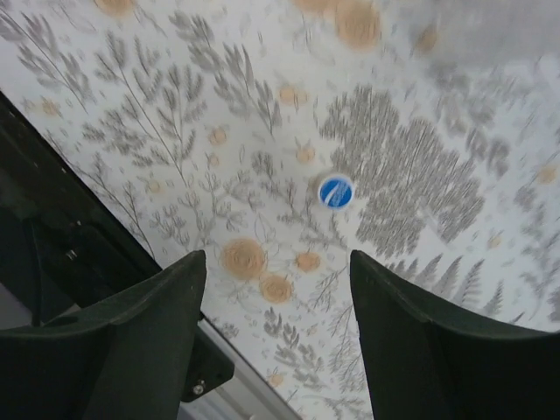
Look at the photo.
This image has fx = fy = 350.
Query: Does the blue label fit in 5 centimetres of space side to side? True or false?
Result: True.
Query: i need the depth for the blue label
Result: 26 centimetres.
